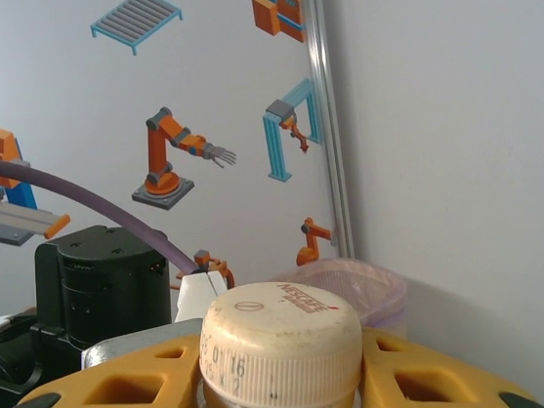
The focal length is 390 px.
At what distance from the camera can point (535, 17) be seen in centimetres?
52.7

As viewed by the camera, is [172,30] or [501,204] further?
[172,30]

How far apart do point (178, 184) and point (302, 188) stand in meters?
0.295

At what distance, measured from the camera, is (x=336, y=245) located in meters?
0.979

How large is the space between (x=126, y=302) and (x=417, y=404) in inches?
6.46

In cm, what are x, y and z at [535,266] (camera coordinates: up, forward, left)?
(-10.0, 60.1, -41.9)

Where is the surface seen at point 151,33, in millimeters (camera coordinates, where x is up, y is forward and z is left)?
(319, 723, 225)

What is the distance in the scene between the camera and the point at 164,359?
2.95 inches

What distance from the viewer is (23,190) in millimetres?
658

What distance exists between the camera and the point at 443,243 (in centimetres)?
75.9

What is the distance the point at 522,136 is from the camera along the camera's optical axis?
0.577 metres

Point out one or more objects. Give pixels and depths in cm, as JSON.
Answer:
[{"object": "cream cap", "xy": [280, 343], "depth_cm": 6.4}]

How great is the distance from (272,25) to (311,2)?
104mm

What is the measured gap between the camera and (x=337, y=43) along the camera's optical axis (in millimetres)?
918

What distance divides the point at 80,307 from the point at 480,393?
0.182m

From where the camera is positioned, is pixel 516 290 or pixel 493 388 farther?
pixel 516 290

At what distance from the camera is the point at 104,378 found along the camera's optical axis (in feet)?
0.226

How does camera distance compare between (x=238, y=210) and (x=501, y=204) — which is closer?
(x=501, y=204)
